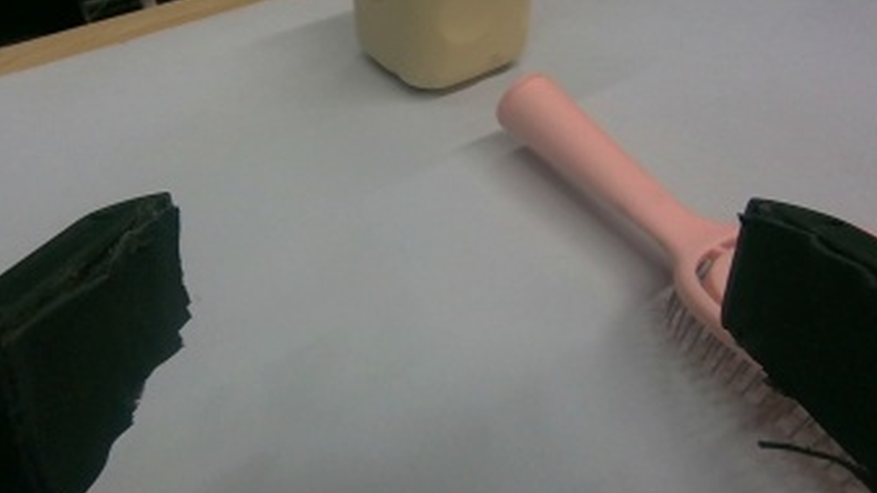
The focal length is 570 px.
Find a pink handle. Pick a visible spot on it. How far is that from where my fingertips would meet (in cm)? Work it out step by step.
Where the fingertips would meet: at (447, 235), depth ≈ 11.4 cm
Pink handle: at (543, 118), depth ≈ 24.4 cm
Forward = object depth − fingertip depth = 24.4 − 11.4 = 13.0 cm
Right of the fingertips ≈ 5.3 cm
Down from the fingertips ≈ -4.2 cm
Total distance = √(forward² + right² + down²) = √(13.0² + 5.3² + (-4.2)²) = 14.7 cm
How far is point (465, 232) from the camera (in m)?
0.238
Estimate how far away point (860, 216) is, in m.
0.234
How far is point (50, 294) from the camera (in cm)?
6.4
